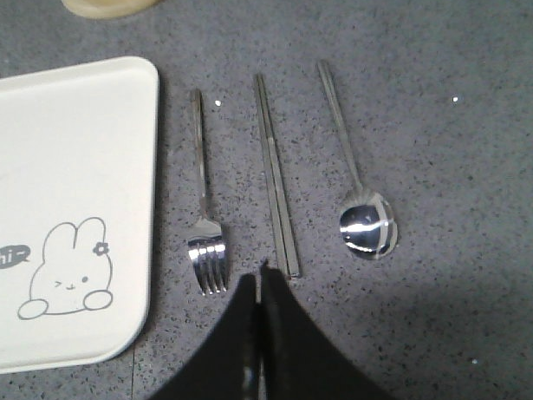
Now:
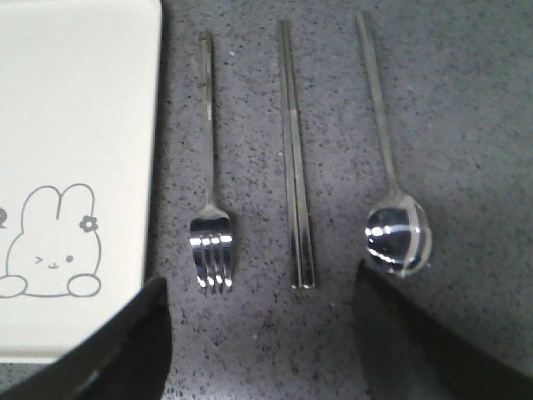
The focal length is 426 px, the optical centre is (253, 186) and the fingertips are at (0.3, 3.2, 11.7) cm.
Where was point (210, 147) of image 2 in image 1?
[202, 176]
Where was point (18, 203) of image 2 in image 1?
[40, 239]
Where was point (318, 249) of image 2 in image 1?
[301, 245]
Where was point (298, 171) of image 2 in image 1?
[278, 184]
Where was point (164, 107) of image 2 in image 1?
[163, 149]
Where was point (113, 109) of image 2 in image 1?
[120, 156]
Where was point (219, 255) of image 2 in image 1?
[215, 261]
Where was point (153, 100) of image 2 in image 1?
[153, 145]
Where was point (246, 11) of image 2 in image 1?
[227, 71]
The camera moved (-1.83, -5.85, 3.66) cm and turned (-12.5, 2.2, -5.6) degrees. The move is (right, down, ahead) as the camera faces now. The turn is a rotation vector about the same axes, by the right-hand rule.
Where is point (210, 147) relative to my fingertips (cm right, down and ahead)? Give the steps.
In image 1: (202, 176)
Lens distortion: small
With the camera's turn undone = (202, 176) rotated by (12.5, -2.2, 5.6) degrees = (189, 75)
Parallax in y = 75 - 147 = -72 px
Pixels from centre = 75 - 186 = -111 px
Depth = (focal length × move down - pixels from centre × move ahead) / parallax = (426 × (-5.85) - (-111) × 3.66) / (-72) = (-2492.1 - (-406.26)) / (-72) = -2085.84 / (-72) = 29.0 cm
Right of the camera = (x - centre x) × depth / focal length = (210 - 253) × 29.0 / 426 = -2.9 cm
Down from the camera = (y - centre y) × depth / focal length = (147 - 186) × 29.0 / 426 = -2.7 cm
Offset = (right, down, depth) - fingertips = (-2.9, -2.7, 29.0) - (0.3, 3.2, 11.7) = (-3.2, -5.9, 17.3) cm
Would the fingertips close on that exact spot? no
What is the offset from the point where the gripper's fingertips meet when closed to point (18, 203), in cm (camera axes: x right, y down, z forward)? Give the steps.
In image 1: (40, 239)
Lens distortion: small
With the camera's turn undone = (40, 239) rotated by (12.5, -2.2, 5.6) degrees = (19, 124)
Parallax in y = 124 - 203 = -79 px
Pixels from centre = 124 - 186 = -62 px
Depth = (focal length × move down - pixels from centre × move ahead) / parallax = (426 × (-5.85) - (-62) × 3.66) / (-79) = (-2492.1 - (-226.92)) / (-79) = -2265.18 / (-79) = 28.7 cm
Right of the camera ≈ -15.7 cm
Down from the camera ≈ 1.1 cm
Offset = (right, down, depth) - fingertips = (-15.7, 1.1, 28.7) - (0.3, 3.2, 11.7) = (-16.0, -2.1, 17.0) cm
Would the fingertips close on that exact spot? no
